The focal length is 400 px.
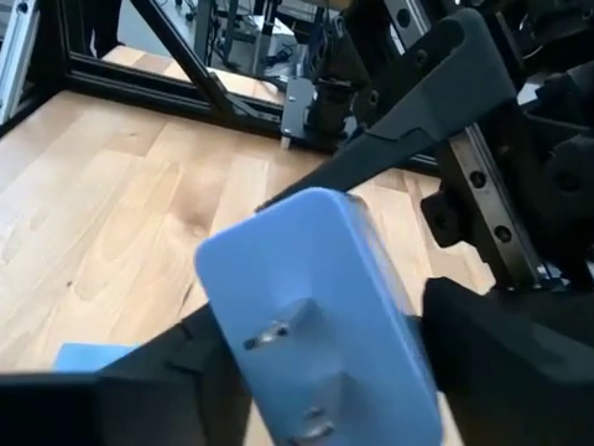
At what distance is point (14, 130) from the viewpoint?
440 mm

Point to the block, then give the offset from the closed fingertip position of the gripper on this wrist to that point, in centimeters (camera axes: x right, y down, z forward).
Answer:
(312, 315), offset (-1.2, -0.3, -4.5)

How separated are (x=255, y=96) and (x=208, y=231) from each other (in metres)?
0.315

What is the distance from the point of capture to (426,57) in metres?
0.118

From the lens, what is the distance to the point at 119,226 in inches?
14.63

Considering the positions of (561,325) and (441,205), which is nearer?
(561,325)

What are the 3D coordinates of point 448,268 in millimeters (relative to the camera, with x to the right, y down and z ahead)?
(167, 50, 438)

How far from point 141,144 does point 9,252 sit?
0.640ft

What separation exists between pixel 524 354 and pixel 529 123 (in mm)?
85

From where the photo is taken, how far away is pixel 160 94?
539mm

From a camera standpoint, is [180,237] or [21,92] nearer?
[180,237]

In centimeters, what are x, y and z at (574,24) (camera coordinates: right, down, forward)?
(12.1, -8.7, 16.9)

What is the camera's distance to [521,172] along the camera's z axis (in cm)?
12.6

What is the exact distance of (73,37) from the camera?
0.538m

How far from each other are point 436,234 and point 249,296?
117mm

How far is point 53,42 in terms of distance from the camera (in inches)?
19.22

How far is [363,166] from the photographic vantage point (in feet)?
0.353

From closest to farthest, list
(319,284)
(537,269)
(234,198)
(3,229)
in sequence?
(319,284), (537,269), (3,229), (234,198)
